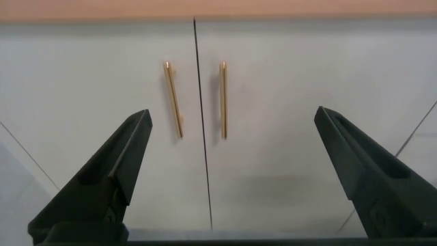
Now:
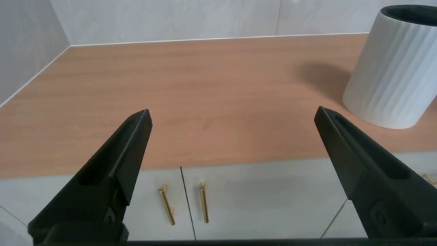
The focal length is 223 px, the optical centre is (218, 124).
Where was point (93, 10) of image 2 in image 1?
out of view
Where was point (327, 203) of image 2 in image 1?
[387, 132]
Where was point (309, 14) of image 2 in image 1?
out of view
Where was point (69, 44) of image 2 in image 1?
out of view
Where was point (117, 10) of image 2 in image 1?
out of view
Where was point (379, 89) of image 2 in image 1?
out of view
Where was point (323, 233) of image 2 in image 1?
hidden
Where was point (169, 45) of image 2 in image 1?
out of view
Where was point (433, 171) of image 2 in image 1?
out of view
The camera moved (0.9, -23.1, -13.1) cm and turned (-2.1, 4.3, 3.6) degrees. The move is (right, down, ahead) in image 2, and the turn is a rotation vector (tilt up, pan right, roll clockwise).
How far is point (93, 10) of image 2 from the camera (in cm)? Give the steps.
Match in image 1: out of view, so can't triangulate
Depth ≈ 76.5 cm
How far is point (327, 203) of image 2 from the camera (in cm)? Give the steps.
Match in image 1: (387, 132)
Lens distortion: small
With the camera's turn undone = (387, 132) rotated by (2.1, -4.3, -3.6) degrees = (362, 114)
Parallax in y = 114 - 203 = -89 px
Pixels from centre = 114 - 124 = -10 px
Depth = (focal length · move down - pixels from centre · move ahead) / parallax = (223 · (-23.1) - (-10) · (-13.1)) / (-89) = (-5151.3 - 131) / (-89) = -5282.3 / (-89) = 59.4 cm
